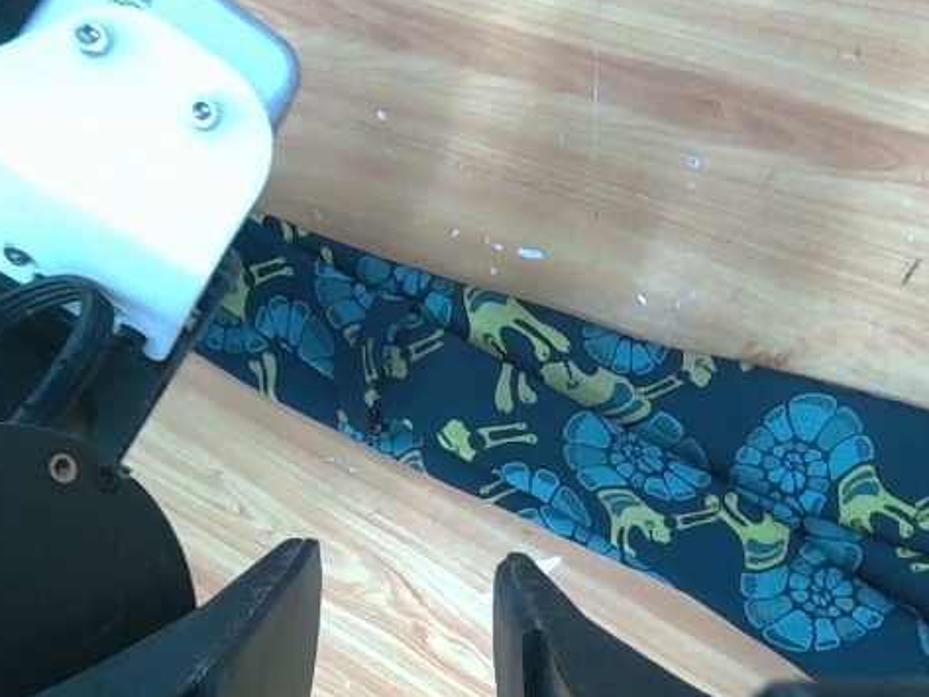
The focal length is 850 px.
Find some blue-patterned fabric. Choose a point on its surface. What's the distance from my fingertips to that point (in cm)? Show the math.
Where the fingertips would meet: pixel (401, 560), depth ≈ 14.9 cm
Blue-patterned fabric: pixel (800, 497), depth ≈ 23.3 cm
Ahead = object depth - fingertip depth = 23.3 - 14.9 = 8.4 cm
Right of the fingertips ≈ 10.7 cm
Down from the fingertips ≈ -0.7 cm
Total distance = √(ahead² + right² + down²) = √(8.4² + 10.7² + (-0.7)²) = 13.6 cm
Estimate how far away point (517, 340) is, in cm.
26.0
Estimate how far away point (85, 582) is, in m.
0.112
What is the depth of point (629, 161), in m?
0.244
